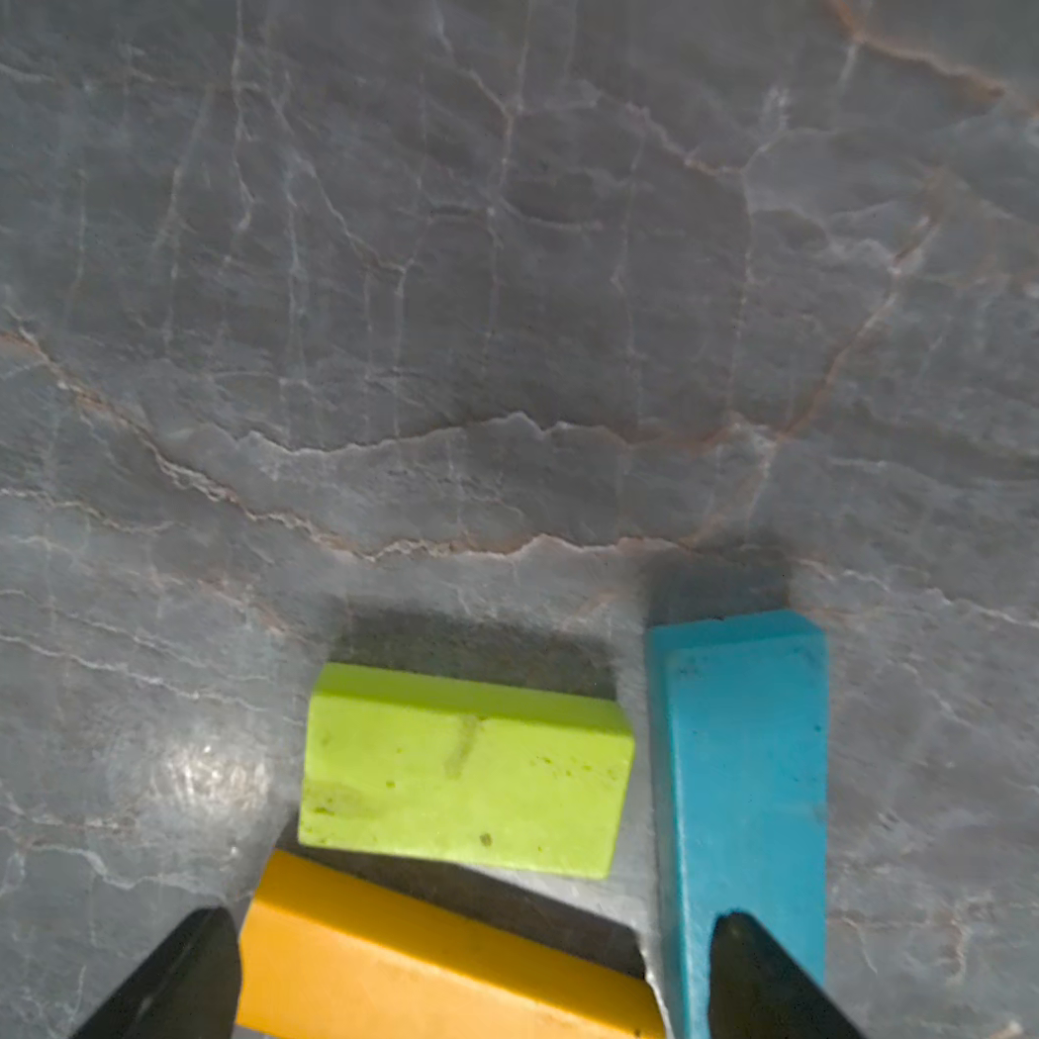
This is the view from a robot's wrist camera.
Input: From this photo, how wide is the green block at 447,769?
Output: I'd estimate 0.033 metres.
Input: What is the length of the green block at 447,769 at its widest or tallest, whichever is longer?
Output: My estimate is 0.060 metres.
